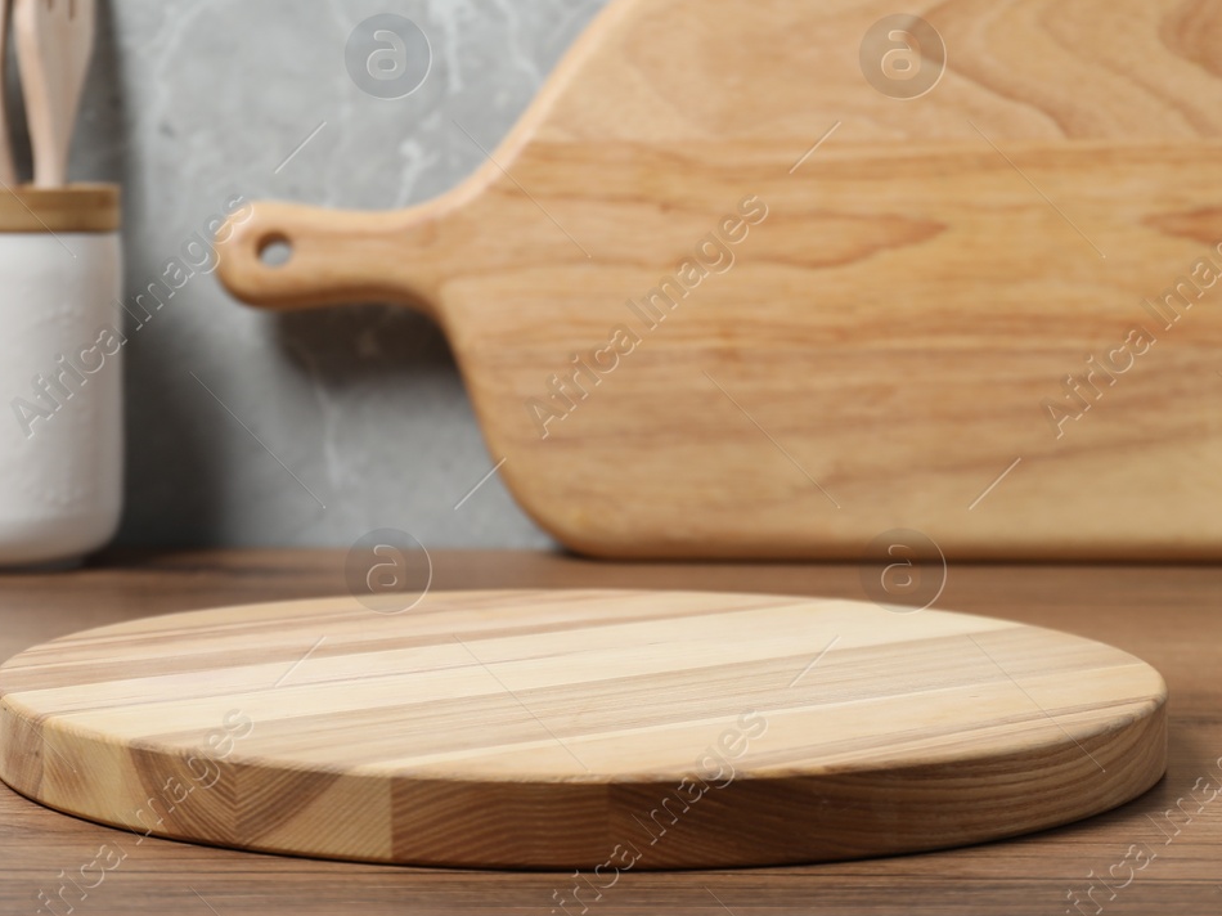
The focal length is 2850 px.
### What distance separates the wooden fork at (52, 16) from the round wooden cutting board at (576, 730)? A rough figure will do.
Roughly 450 mm

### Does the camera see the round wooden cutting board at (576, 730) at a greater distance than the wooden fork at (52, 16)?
No

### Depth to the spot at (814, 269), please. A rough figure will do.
Roughly 1085 mm

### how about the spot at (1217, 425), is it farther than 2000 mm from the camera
No

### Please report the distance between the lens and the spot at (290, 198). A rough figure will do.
Roughly 1117 mm

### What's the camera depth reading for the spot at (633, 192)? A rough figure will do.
Roughly 1082 mm

